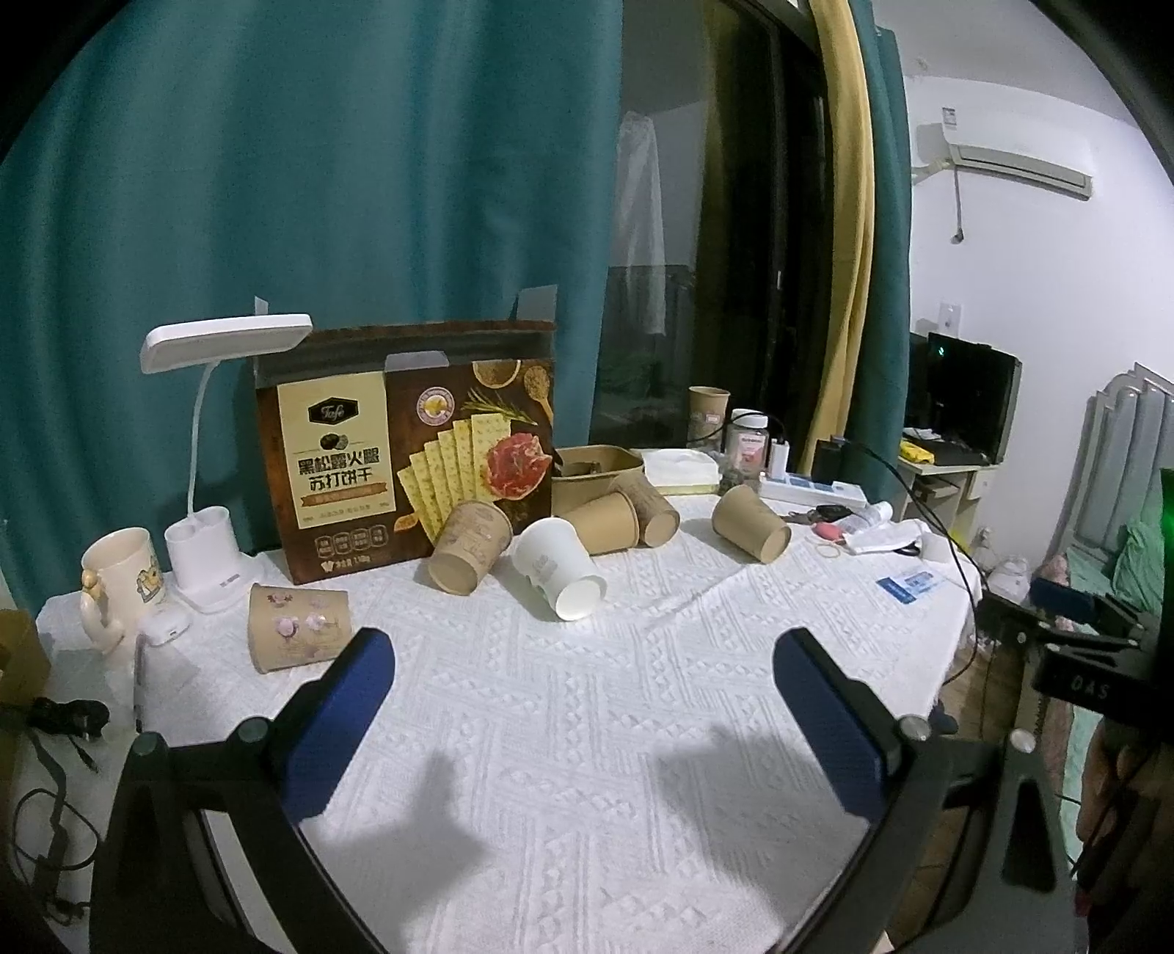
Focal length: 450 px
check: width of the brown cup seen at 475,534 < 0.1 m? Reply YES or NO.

YES

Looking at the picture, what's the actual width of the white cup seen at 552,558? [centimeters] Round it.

It's about 6 cm across.

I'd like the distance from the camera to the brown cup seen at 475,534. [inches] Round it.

It's 17 in away.

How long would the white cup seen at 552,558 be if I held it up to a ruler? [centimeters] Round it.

Around 10 cm, longest side.

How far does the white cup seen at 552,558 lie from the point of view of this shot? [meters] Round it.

The white cup seen at 552,558 sits about 0.41 m away.

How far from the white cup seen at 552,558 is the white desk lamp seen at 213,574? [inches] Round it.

It's about 15 in.

